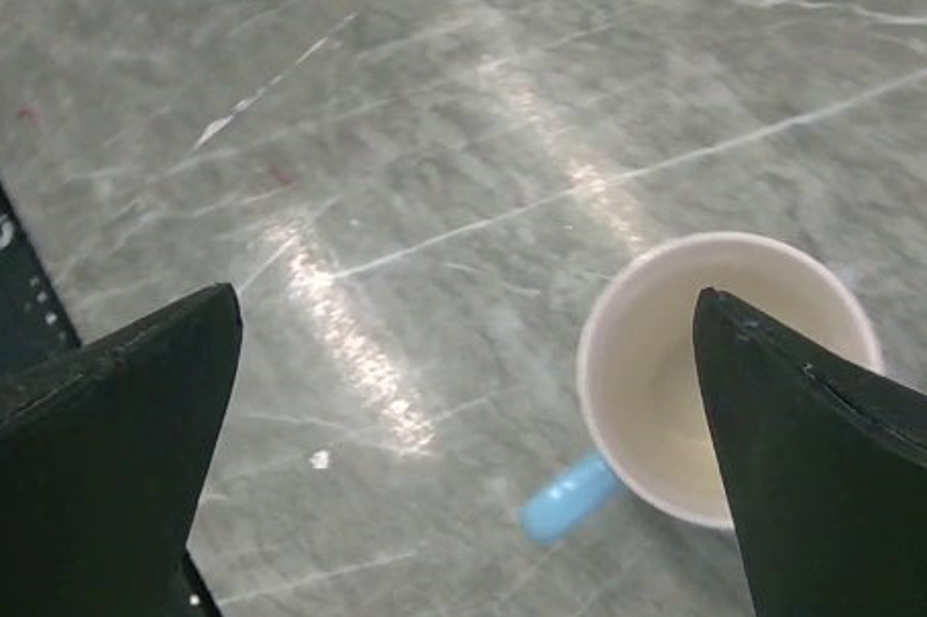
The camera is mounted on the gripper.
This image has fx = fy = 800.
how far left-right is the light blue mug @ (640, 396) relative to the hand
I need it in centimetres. 6.2 right
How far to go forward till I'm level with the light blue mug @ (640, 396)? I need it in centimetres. 5.9
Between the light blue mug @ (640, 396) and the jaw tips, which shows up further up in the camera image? the jaw tips
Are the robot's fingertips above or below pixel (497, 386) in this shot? above
